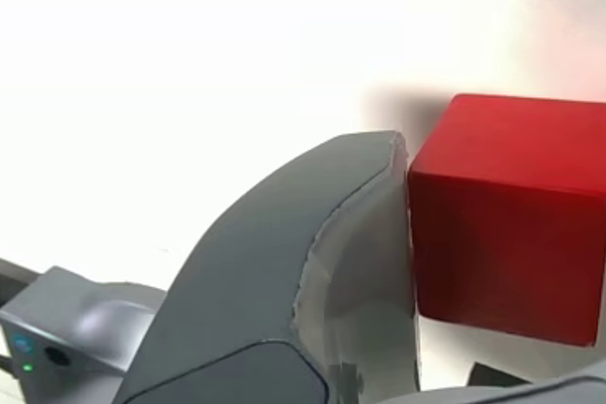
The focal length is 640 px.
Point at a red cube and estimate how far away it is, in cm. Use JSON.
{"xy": [512, 178], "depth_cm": 11.9}
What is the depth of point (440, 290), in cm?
13.3
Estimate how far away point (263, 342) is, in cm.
7.7
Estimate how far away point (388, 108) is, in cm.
16.9
